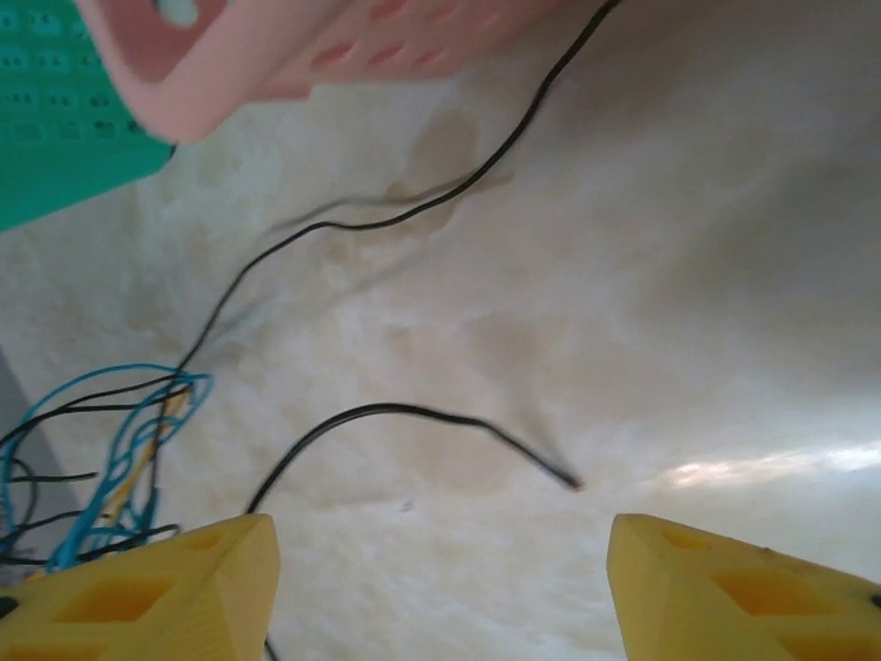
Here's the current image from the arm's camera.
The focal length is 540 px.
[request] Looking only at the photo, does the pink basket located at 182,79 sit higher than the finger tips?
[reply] Yes
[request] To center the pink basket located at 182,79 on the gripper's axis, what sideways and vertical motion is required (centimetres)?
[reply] 3.9 centimetres to the left, then 7.2 centimetres up
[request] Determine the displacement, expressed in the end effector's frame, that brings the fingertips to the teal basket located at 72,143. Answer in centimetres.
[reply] 12.7 centimetres to the left, then 5.2 centimetres up, then 12.6 centimetres forward
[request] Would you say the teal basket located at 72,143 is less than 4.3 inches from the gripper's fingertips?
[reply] No
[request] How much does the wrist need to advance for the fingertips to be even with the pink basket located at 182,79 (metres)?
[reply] 0.019 metres
